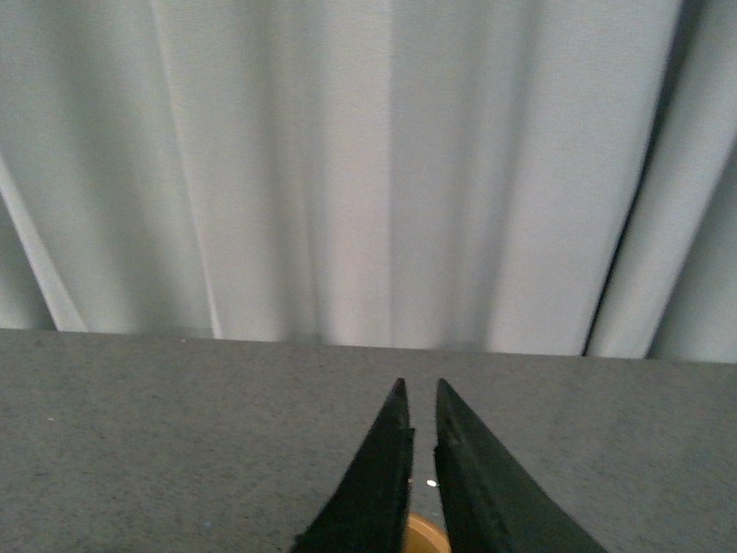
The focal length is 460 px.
Depth order question: does the point at (316, 280) come after the point at (697, 165) going away from the camera?
Answer:
Yes
What's the spatial distance between the point at (316, 280) and the point at (236, 449)? [inches]
Answer:
8.1
At what distance from the camera does the point at (601, 220) appear? [inches]
Answer:
17.3
Which of these is closer to the viewer: the point at (212, 50) or the point at (15, 220)?
Answer:
point at (212, 50)
